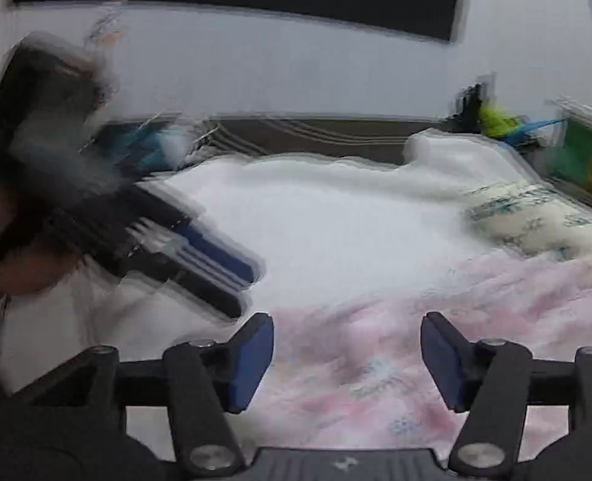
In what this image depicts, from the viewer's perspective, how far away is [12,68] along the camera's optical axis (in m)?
0.20

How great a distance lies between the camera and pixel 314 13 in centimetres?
206.1

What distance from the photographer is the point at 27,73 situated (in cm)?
21.1

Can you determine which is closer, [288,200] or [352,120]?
[288,200]

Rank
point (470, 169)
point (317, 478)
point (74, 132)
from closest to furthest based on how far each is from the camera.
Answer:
point (317, 478) < point (74, 132) < point (470, 169)

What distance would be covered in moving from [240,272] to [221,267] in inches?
0.43

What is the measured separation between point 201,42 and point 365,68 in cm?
91.9

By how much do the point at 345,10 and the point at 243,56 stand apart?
0.59 meters

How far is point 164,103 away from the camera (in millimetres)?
1965

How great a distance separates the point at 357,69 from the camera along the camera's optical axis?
2.33m

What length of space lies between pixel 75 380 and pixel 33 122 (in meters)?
0.21

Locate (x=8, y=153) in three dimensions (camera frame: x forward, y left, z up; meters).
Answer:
(0.208, 0.153, 0.043)

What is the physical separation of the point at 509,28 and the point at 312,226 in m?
2.98

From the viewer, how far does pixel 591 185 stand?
2.198ft

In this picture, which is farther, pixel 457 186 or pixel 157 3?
pixel 157 3

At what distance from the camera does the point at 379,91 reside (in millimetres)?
2454

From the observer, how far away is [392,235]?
46.0 centimetres

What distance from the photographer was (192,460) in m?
0.06

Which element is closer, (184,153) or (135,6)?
(184,153)

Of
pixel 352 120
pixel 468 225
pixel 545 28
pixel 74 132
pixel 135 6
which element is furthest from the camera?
pixel 545 28

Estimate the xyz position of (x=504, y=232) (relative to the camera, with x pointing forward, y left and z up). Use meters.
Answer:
(0.449, -0.217, 0.006)

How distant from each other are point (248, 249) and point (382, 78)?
7.468ft

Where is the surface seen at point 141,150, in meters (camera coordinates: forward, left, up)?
(0.557, 0.197, 0.111)
